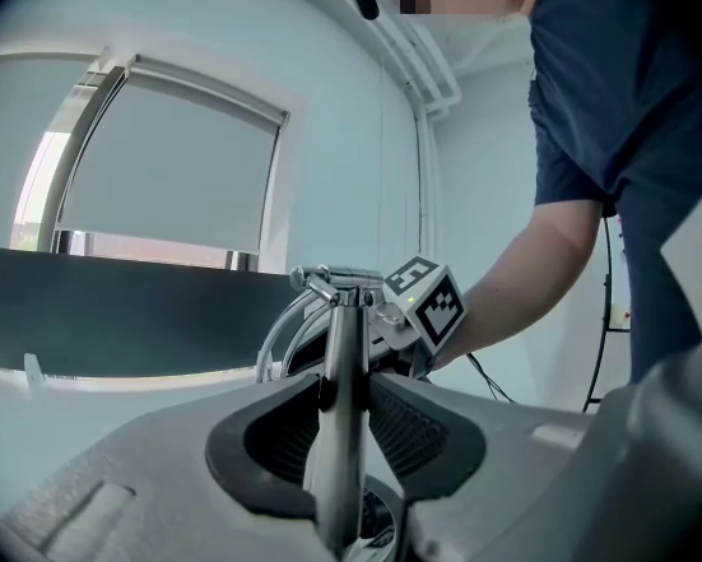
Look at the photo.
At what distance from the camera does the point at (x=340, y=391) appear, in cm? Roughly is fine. 10
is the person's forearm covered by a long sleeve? no, it's bare
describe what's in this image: A fisheye view past grey gripper parts and a shiny metal post, with a person in a dark blue short-sleeved top reaching toward a cube with black-and-white markers, in a pale room with a window.
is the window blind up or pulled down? mostly pulled down
